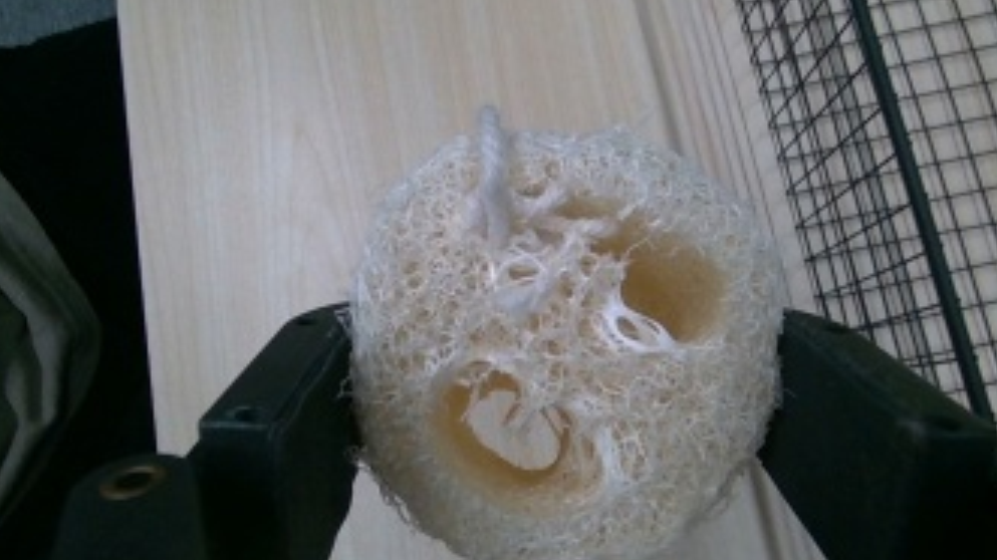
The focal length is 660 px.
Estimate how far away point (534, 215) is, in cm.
7.0
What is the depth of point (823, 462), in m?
0.077
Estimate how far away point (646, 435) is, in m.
0.070
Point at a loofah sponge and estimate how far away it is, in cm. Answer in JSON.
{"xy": [564, 305], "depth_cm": 7.0}
